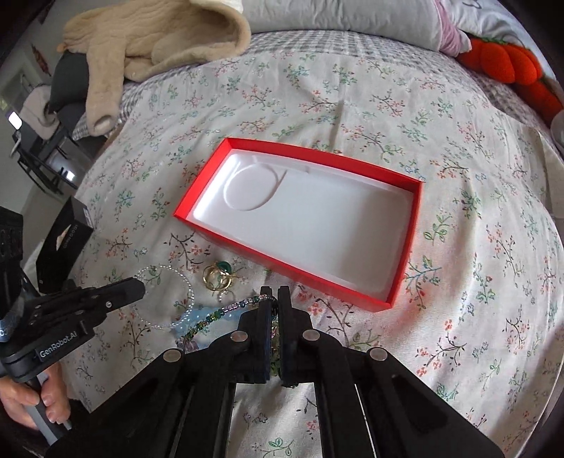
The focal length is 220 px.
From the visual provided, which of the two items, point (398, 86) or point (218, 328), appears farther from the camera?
point (398, 86)

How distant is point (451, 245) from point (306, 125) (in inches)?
9.00

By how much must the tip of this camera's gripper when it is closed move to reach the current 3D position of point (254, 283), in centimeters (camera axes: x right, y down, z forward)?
(-2.1, 0.4, 6.5)

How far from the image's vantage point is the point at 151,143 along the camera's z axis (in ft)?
1.046

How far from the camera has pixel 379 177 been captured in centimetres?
14.7

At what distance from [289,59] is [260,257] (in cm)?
37.3

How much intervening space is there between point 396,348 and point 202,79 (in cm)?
54.9

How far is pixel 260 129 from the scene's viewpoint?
0.915 feet

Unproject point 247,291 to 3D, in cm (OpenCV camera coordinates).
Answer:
(-2.6, 4.8, 19.2)

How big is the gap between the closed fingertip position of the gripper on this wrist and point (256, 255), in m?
0.033

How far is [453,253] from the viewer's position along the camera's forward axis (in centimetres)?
15.4

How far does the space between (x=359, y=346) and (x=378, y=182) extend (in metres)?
0.128

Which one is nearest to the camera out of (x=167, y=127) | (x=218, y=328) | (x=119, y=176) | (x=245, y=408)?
(x=245, y=408)

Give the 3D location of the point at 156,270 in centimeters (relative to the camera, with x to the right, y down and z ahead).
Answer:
(-13.4, 3.6, 21.7)

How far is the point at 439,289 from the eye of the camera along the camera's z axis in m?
0.146

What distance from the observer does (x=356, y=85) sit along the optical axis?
10.63 inches

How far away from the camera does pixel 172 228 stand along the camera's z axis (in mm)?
230

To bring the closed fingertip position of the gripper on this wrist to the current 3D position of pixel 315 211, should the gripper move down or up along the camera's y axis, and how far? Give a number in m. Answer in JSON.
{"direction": "up", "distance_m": 0.058}

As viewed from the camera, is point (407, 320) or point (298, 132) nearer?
point (407, 320)

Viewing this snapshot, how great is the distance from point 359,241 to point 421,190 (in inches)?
2.35

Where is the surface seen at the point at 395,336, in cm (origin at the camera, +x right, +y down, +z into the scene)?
(9.5, 7.8, 14.0)

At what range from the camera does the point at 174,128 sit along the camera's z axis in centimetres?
33.0

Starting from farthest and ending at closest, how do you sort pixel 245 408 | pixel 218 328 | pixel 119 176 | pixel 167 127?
pixel 167 127
pixel 119 176
pixel 218 328
pixel 245 408

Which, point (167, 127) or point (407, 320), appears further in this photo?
point (167, 127)

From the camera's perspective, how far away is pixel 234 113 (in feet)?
1.050

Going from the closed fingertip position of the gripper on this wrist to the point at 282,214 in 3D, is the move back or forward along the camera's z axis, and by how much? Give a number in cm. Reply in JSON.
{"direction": "forward", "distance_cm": 4.2}

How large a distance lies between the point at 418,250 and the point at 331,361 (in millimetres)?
155
